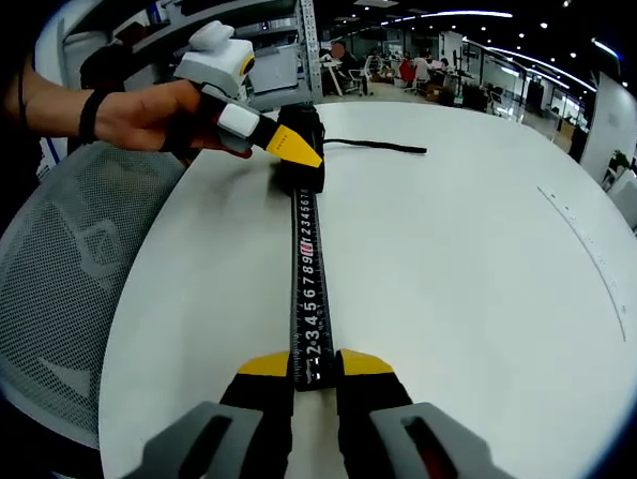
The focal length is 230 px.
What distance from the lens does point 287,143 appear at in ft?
0.660

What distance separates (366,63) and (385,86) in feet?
3.139

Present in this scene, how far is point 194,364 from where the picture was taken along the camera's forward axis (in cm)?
12.4

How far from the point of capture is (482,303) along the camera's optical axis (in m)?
0.136

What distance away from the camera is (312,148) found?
8.28 inches

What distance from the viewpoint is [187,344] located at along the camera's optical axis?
135mm

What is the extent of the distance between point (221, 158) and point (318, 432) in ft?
1.294

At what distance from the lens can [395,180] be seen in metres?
0.251

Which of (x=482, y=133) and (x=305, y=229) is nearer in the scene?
(x=305, y=229)

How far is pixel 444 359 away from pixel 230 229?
0.216m

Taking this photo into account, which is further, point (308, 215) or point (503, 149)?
point (503, 149)

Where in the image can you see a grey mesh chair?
(69,290)

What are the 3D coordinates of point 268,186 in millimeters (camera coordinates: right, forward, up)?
(-60, 263, 63)

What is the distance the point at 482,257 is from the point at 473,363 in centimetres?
9.8

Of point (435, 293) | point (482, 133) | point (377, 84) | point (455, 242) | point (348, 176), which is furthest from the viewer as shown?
point (377, 84)

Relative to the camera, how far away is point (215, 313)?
15.3cm

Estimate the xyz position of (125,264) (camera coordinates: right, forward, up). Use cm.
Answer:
(-24.3, 20.8, -2.9)

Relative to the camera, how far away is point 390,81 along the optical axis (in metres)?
4.332
